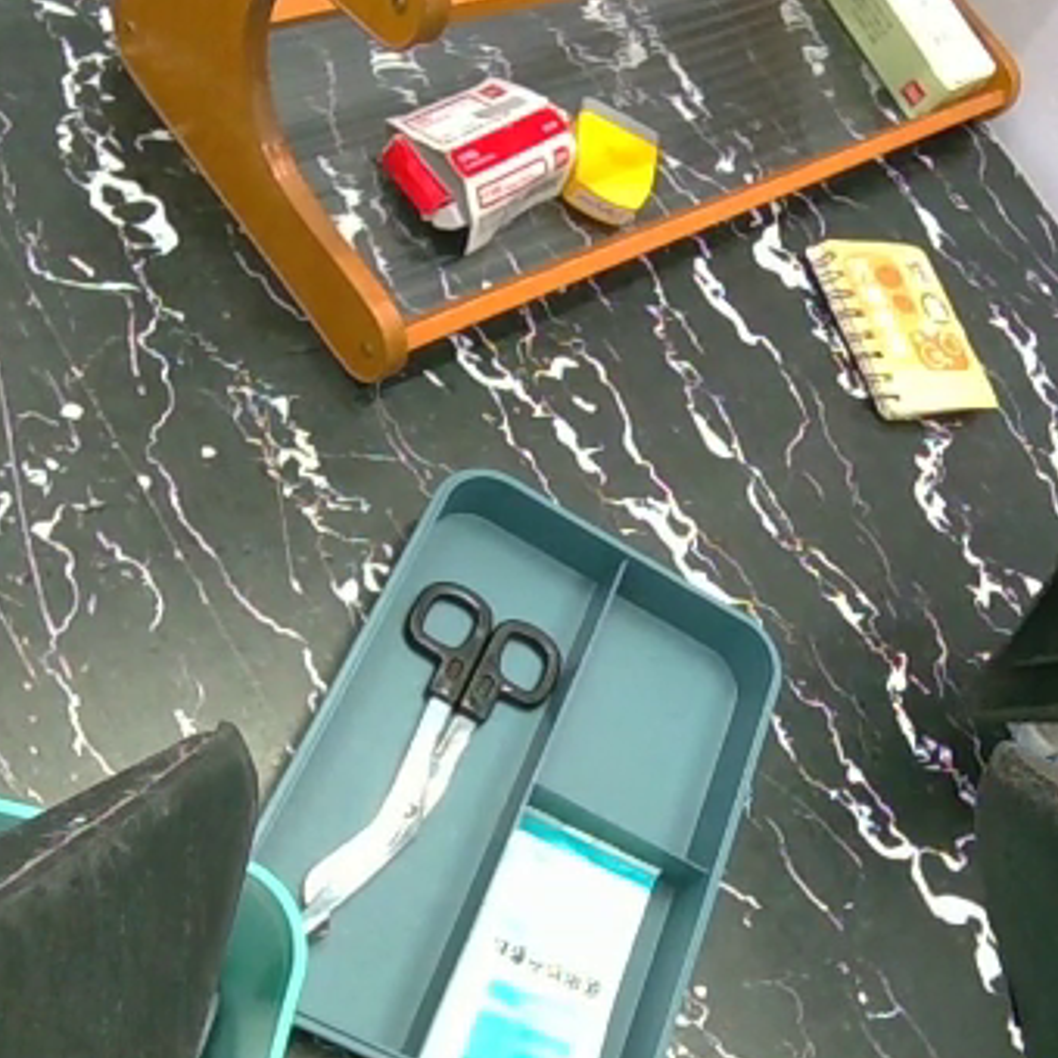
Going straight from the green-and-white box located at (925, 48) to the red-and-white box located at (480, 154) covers 327 millimeters.
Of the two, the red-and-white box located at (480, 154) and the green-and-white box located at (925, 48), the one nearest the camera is the red-and-white box.
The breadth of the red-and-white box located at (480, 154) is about 58 millimeters.
